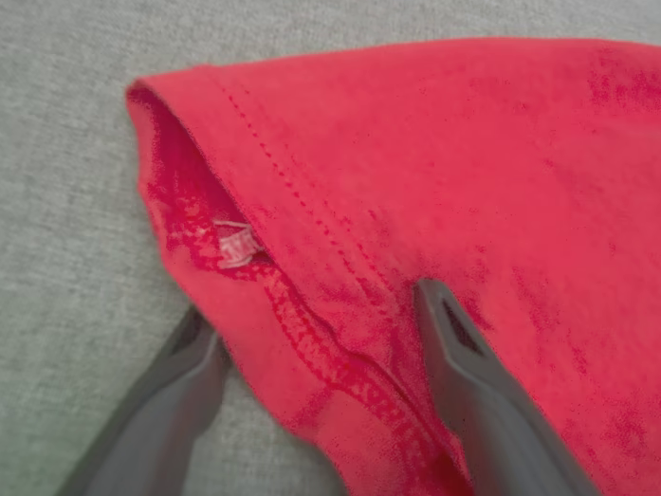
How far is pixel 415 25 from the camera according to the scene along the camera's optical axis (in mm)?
150

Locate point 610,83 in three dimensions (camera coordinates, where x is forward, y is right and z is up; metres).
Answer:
(0.143, 0.087, 0.051)

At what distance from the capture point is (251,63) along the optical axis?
0.118m

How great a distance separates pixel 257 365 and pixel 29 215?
0.181ft

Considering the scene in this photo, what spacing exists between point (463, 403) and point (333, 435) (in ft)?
0.095

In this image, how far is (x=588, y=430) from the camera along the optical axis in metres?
0.105

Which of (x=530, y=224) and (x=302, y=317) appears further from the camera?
(x=530, y=224)

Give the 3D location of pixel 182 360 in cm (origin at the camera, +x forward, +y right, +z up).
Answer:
(7.8, -2.5, -1.9)

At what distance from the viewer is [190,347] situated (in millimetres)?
82

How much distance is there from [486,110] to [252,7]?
7.3 cm

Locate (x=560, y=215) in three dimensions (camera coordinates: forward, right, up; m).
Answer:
(0.125, 0.062, 0.009)

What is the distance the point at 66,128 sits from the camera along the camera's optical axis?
10.4 centimetres

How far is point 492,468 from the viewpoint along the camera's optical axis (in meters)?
0.065

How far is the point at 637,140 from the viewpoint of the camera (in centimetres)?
13.9

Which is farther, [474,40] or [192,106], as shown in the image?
[474,40]

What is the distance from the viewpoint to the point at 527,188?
127 mm

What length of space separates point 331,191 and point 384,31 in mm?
65

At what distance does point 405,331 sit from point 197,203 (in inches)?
2.14

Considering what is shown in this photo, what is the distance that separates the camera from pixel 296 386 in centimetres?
9.6

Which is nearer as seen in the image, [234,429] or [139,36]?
[234,429]

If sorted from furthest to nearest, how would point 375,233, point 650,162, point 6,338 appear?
point 650,162, point 375,233, point 6,338

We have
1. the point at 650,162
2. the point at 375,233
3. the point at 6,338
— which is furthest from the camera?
the point at 650,162

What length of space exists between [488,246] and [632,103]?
0.255 feet
